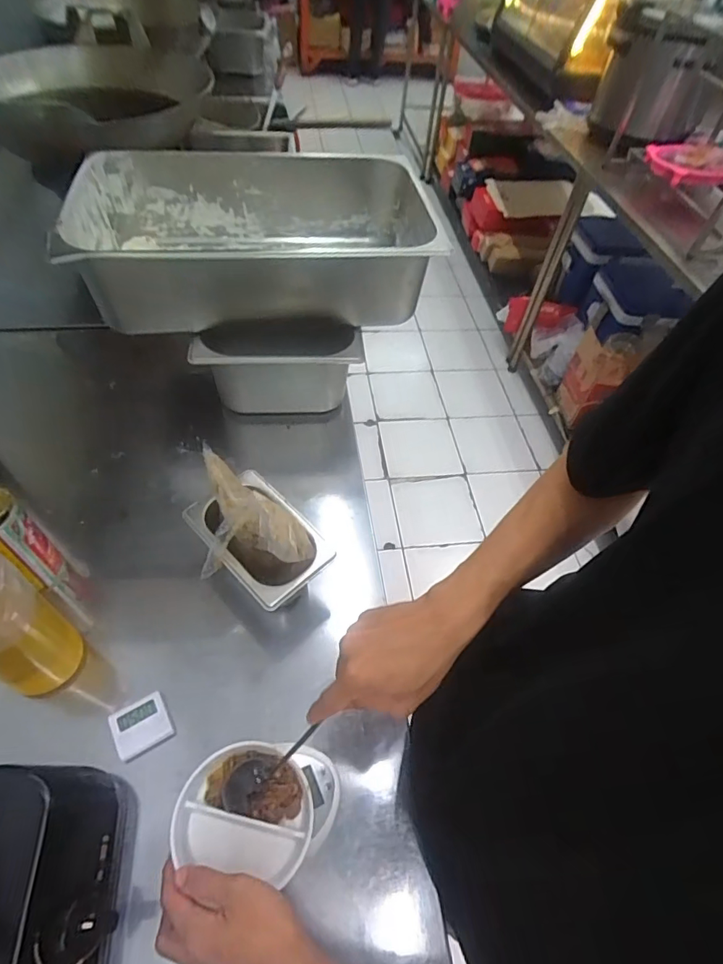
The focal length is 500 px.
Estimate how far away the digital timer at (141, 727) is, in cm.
54.9
